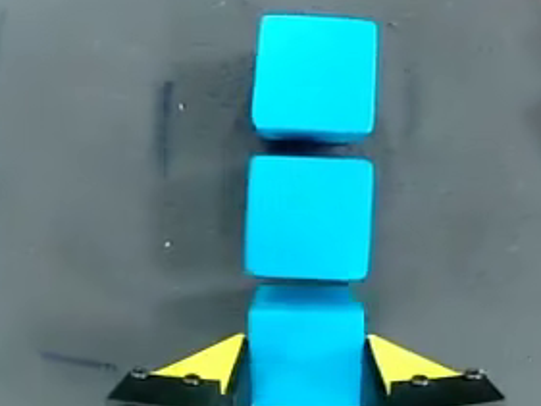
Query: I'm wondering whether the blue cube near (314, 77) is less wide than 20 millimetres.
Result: No
